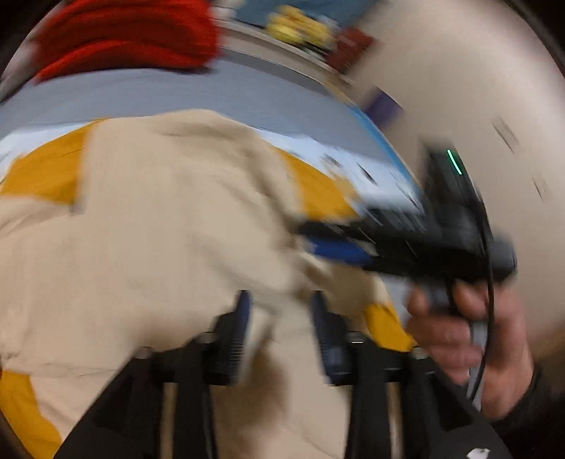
depth reading for the surface at (158, 263) ... 18.9 centimeters
depth reading for the surface at (132, 96) ... 30.1 centimeters
depth reading for the surface at (186, 97) ... 37.9 centimeters
depth reading for the surface at (153, 141) ... 23.1 centimeters
depth reading for the surface at (360, 73) ... 101.5 centimeters
depth reading for the surface at (387, 332) ... 28.9 centimeters
the surface at (302, 58) distance from lens ... 87.4 centimeters
the surface at (302, 58) to the surface at (360, 73) dist ... 41.7 centimeters
